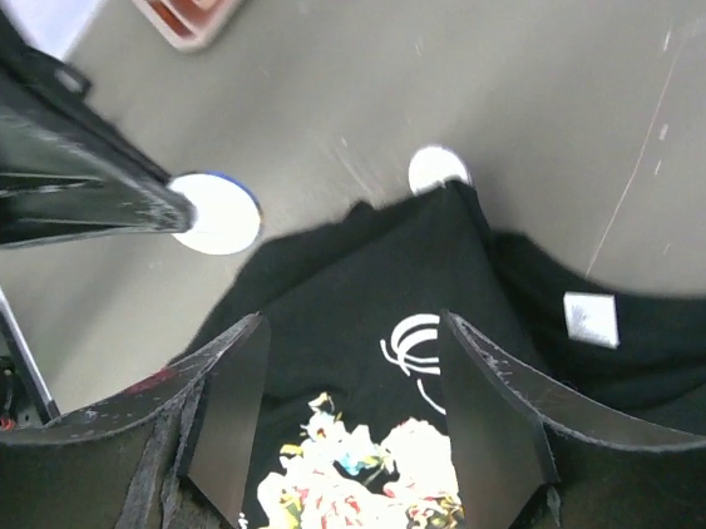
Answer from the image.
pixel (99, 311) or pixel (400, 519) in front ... pixel (400, 519)
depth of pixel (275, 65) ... 15.9 inches
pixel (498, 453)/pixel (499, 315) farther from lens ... pixel (499, 315)
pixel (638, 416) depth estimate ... 10.1 inches
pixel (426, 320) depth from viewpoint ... 10.7 inches
